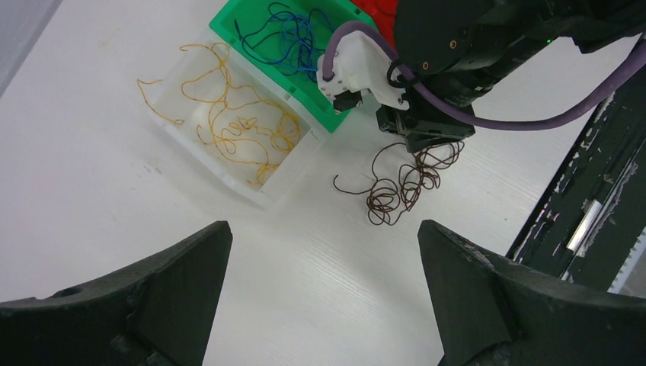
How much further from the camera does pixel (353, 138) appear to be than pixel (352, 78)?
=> 17.5 cm.
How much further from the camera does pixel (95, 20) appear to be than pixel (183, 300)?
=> 36.4 cm.
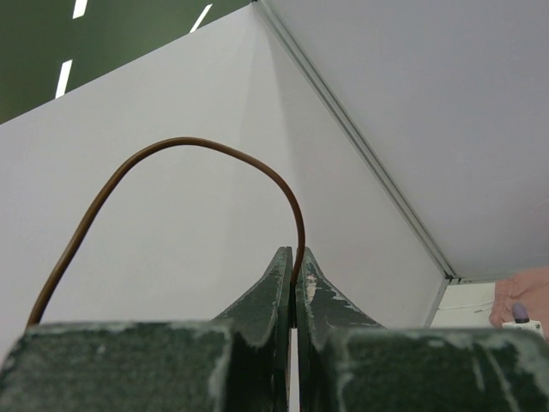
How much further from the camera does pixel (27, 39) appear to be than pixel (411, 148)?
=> 153.8 cm.
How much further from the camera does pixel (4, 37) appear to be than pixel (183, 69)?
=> 157.6 cm.
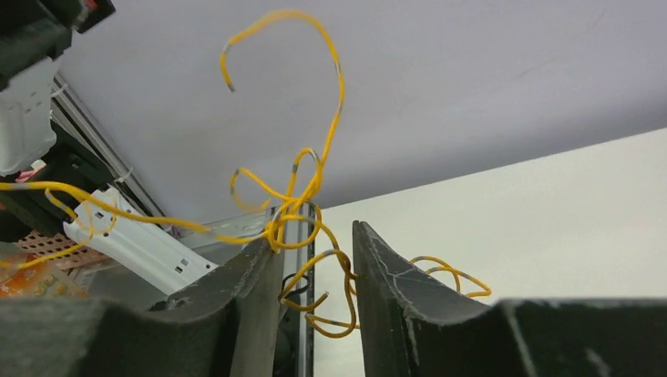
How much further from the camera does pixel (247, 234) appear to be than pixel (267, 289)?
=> 64.8 cm.
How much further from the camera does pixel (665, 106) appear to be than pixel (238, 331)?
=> 60.2 cm.
